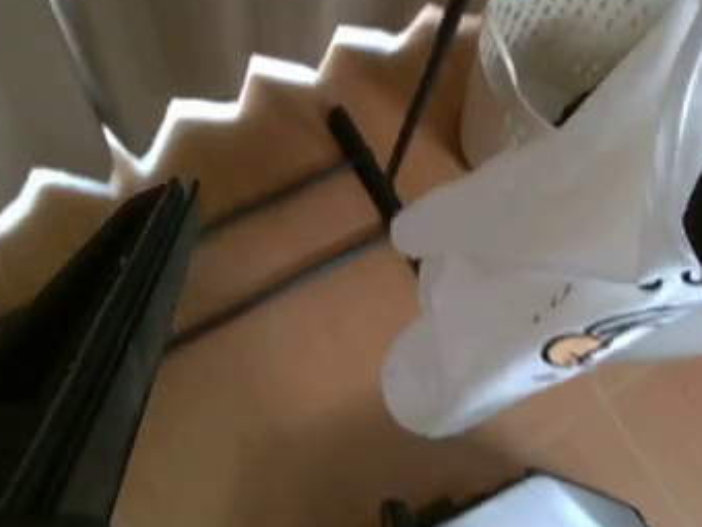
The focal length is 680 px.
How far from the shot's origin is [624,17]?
3.980ft

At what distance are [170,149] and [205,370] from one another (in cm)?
42.3

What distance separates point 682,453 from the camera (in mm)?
1169

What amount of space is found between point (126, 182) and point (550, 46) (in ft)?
2.837

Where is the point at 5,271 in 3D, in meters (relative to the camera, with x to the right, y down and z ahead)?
(-0.572, 0.012, 1.150)

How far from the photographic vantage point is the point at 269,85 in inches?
52.98

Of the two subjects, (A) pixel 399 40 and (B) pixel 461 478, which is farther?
(A) pixel 399 40

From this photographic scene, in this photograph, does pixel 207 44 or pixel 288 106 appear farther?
pixel 288 106

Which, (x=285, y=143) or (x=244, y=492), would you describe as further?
(x=285, y=143)

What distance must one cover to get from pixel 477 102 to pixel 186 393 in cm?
70.6

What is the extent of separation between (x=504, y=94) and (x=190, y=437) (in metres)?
0.753

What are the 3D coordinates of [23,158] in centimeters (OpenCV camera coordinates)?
(-51.6, -16.9, 108.4)

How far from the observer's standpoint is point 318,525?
107.8cm

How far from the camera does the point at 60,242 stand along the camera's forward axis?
1177 mm

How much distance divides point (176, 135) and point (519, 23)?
0.689 meters

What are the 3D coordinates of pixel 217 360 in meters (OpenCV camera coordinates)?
(-0.221, 0.161, 1.152)

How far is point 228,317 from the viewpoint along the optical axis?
45.98 inches

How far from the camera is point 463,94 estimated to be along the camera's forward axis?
4.522ft

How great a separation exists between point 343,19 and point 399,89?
0.223 metres

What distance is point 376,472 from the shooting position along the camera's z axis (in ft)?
3.655

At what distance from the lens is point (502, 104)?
3.593ft
